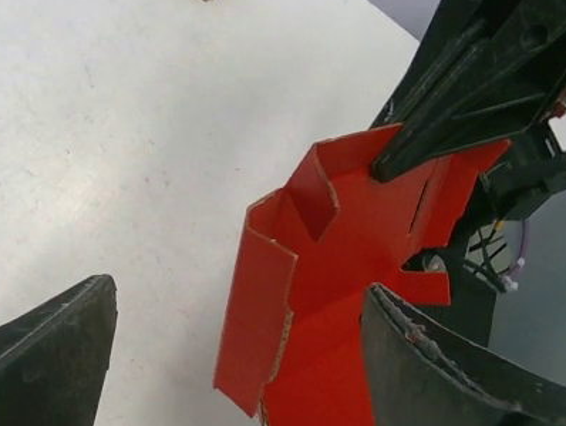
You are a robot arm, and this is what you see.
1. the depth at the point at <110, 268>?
Seen from the camera, the point at <110, 268> lies at a depth of 40.0 centimeters.
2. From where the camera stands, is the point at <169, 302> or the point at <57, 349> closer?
Between the point at <57, 349> and the point at <169, 302>, the nearer to the camera turns out to be the point at <57, 349>.
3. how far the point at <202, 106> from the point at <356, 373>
The direct distance between the point at <202, 106> and the point at <356, 373> works out to 31.8 centimeters.
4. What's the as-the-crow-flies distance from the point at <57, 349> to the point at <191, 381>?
From the point at <57, 349> to the point at <191, 381> it is 30.3 centimeters.
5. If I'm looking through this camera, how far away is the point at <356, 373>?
The distance between the lens and the point at <356, 373> is 27.6 centimeters.
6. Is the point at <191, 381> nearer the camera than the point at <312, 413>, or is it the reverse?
From the camera's viewpoint, the closer of the point at <191, 381> and the point at <312, 413> is the point at <312, 413>.
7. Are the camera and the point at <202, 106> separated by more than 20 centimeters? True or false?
True.
